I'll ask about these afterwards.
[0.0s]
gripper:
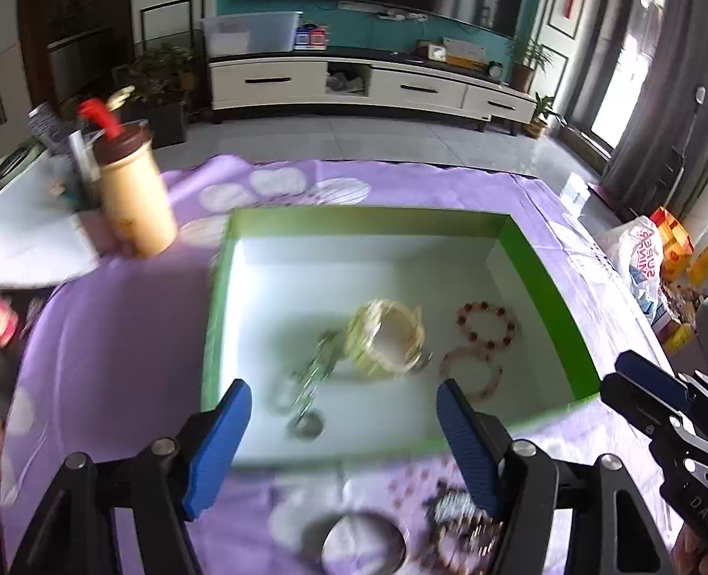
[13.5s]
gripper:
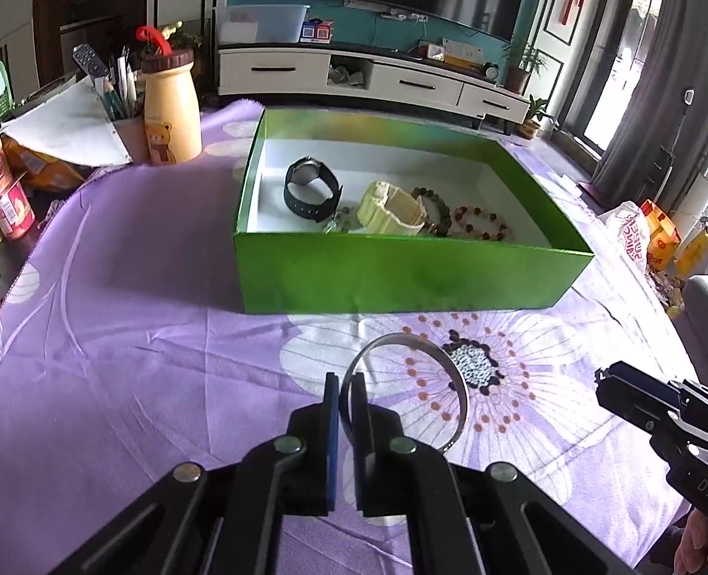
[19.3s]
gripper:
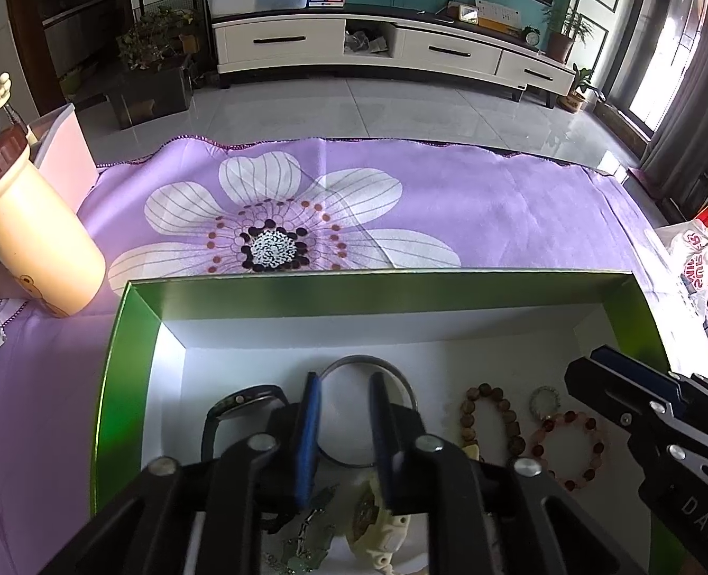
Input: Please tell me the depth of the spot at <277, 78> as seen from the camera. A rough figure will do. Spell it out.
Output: One hundred thirty-six centimetres.
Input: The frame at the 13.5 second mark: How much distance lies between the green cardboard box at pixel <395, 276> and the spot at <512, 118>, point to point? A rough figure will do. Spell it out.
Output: Two hundred thirty-nine centimetres.
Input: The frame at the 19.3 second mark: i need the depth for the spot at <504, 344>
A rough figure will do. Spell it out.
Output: Nineteen centimetres.
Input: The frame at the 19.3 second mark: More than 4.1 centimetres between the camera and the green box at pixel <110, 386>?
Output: Yes.
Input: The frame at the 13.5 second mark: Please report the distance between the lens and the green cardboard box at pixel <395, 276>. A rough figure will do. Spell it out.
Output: Twenty centimetres.
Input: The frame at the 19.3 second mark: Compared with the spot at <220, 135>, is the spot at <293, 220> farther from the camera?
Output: No.
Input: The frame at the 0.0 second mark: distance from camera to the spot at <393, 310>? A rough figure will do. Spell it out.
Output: Twenty-eight centimetres.
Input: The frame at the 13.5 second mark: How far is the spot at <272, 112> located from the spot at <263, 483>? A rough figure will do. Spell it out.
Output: Thirty-three centimetres.
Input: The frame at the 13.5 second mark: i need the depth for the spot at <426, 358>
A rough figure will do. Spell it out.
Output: Twenty-two centimetres.
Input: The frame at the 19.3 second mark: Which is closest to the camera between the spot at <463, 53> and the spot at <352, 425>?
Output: The spot at <352, 425>.
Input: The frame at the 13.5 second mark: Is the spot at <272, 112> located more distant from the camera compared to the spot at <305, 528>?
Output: Yes.
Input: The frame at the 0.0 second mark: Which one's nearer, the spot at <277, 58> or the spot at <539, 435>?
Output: The spot at <539, 435>.
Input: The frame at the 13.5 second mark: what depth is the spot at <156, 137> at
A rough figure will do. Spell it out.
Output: Thirty centimetres.
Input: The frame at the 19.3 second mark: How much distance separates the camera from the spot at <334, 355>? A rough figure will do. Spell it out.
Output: Eighteen centimetres.
